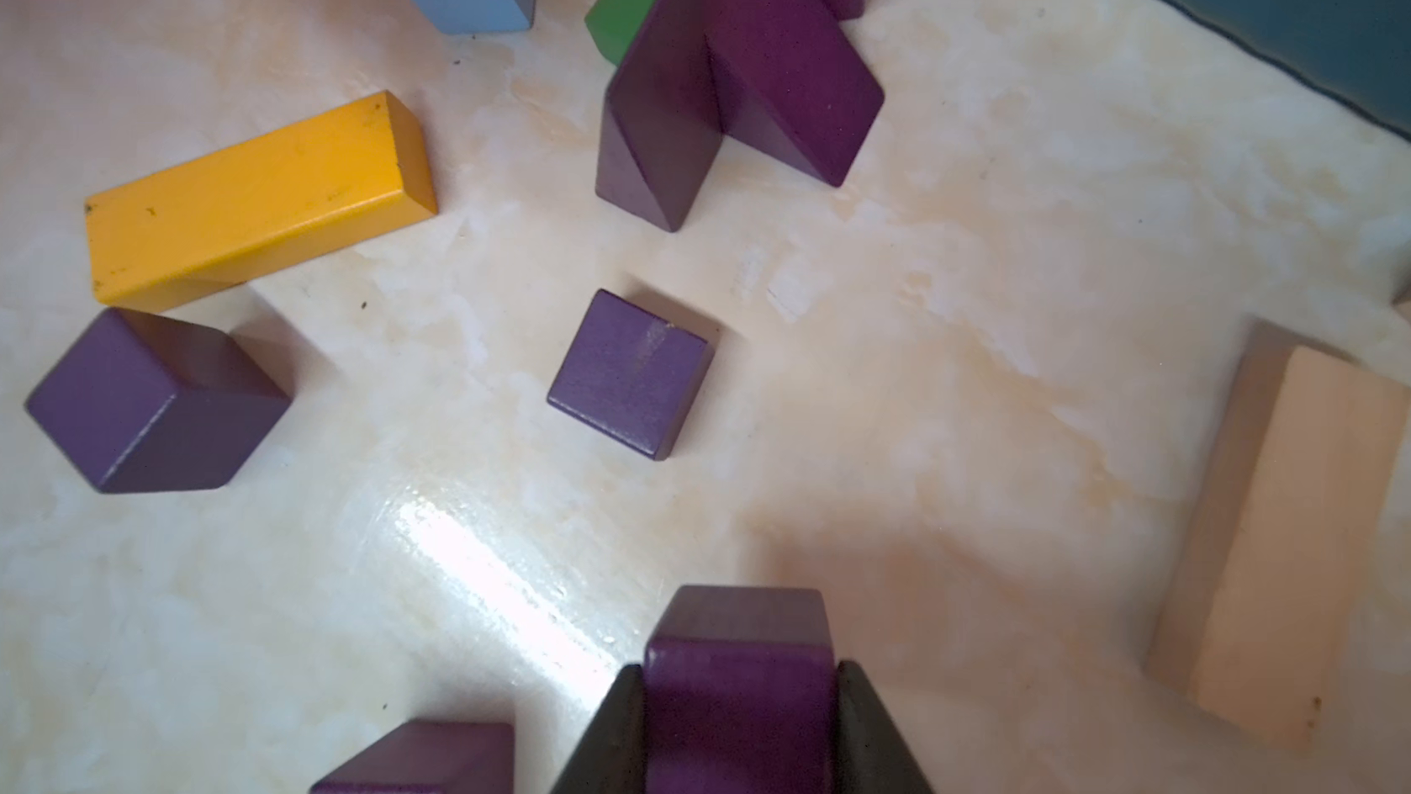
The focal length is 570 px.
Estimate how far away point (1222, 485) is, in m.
0.127
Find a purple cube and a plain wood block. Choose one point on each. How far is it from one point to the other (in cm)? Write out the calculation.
Purple cube: at (737, 653), depth ~ 8.2 cm
Plain wood block: at (1264, 590), depth ~ 11.7 cm
Difference across the image ~ 10.9 cm
Depth difference = 11.7 - 8.2 = 3.5 cm
Straight-line distance = sqrt(difference across the image**2 + depth difference**2) = sqrt(10.9**2 + 3.5**2) = 11.4 cm
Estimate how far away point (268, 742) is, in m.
0.144
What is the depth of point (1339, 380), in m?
0.121
